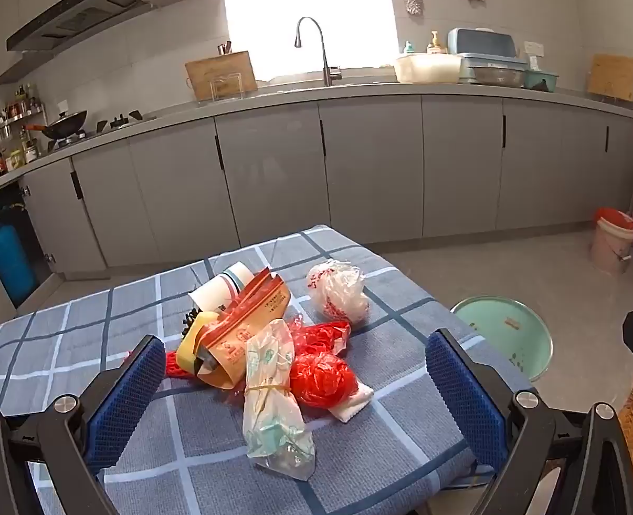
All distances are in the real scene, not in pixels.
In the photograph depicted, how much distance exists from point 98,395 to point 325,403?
0.256 metres

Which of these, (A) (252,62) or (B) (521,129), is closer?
(B) (521,129)

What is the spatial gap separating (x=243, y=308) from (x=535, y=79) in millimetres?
1788

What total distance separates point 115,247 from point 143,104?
889mm

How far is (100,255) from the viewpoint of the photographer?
148.9 centimetres

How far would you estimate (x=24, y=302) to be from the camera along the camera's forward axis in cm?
126.9

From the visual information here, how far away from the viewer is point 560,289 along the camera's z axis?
1.121m

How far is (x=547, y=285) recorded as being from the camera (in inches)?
45.63

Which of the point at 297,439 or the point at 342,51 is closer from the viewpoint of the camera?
the point at 297,439

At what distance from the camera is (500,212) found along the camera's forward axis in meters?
1.407

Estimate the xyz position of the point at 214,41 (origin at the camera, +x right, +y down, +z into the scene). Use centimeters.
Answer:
(-54.9, -120.9, 145.9)

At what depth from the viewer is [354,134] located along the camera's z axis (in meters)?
1.235

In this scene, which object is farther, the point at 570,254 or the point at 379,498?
the point at 570,254

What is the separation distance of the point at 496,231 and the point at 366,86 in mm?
952

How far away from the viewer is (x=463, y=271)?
133.9 centimetres

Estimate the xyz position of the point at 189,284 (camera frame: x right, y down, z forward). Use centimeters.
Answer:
(-22.8, 5.0, 55.2)

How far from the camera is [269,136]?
4.052 feet

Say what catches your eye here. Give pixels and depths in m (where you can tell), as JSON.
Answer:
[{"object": "tipped white paper cup", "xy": [223, 288], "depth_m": 0.419}, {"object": "clear plastic bag", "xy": [274, 404]}, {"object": "crumpled red plastic bag", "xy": [323, 375], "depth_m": 0.298}, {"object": "blue plaid tablecloth", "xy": [213, 472], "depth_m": 0.253}, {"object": "mint-green bin", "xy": [507, 330], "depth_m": 0.589}, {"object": "orange snack wrapper", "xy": [244, 320], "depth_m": 0.357}]
